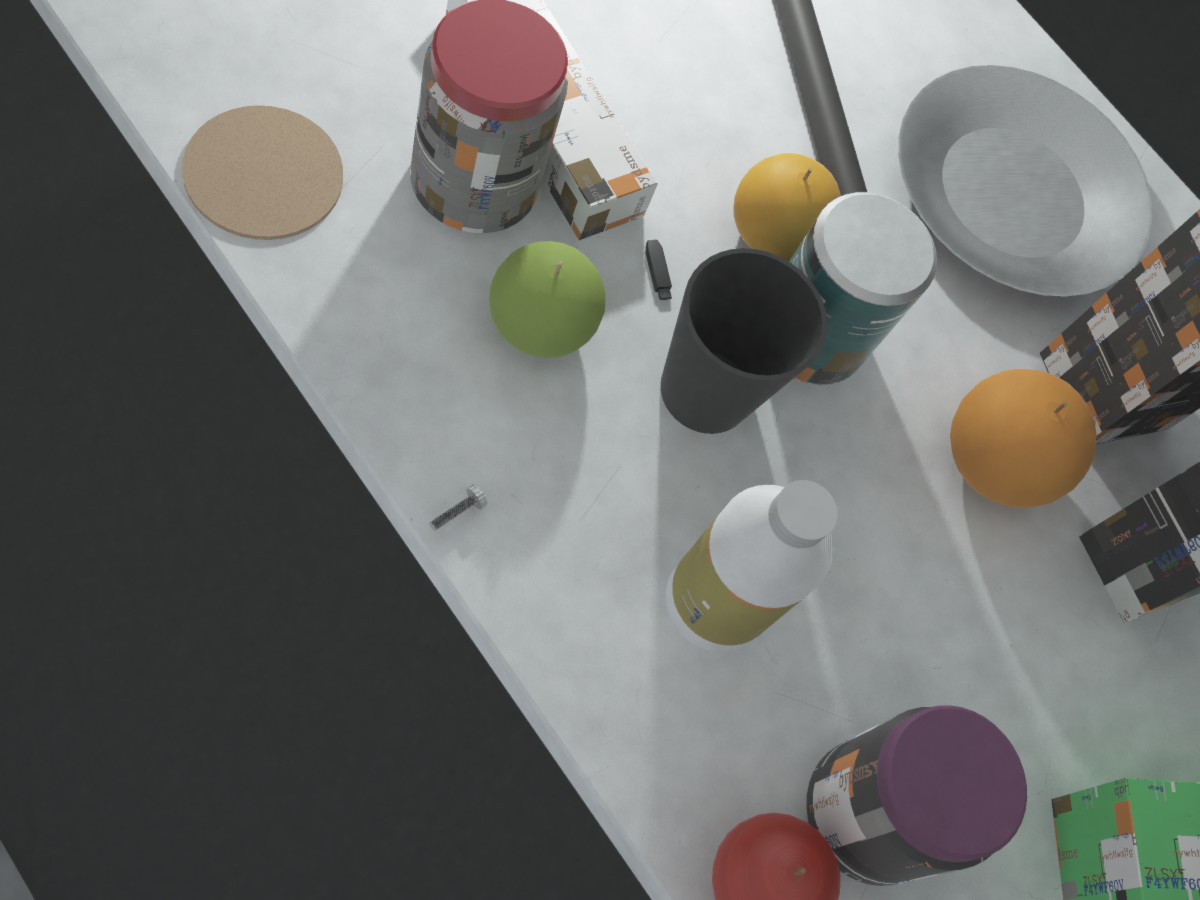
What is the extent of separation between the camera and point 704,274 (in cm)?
71.9

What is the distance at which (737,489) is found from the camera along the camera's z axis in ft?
2.533

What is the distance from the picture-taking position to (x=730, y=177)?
0.863 metres

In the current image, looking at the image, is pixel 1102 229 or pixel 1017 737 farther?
pixel 1102 229

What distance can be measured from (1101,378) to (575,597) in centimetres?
35.9

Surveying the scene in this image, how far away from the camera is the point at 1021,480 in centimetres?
75.0

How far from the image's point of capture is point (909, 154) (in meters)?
0.879

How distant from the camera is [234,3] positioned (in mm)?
836

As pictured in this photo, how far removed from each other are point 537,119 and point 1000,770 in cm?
41.7

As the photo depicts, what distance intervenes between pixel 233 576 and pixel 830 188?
89.6 centimetres

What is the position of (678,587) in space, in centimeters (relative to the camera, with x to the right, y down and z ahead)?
(4.3, 7.6, 71.0)

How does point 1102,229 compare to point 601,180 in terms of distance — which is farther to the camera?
point 1102,229

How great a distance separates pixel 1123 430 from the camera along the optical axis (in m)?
0.825

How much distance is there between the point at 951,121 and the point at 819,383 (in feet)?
0.802

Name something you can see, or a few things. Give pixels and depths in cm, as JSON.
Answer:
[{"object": "plate", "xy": [1025, 180], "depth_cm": 91.1}, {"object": "can", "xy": [863, 277], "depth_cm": 71.6}]

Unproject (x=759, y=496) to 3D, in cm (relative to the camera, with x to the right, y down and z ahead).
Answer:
(7.9, 2.3, 64.0)

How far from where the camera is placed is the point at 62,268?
1542 millimetres

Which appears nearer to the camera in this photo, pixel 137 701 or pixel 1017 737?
pixel 1017 737
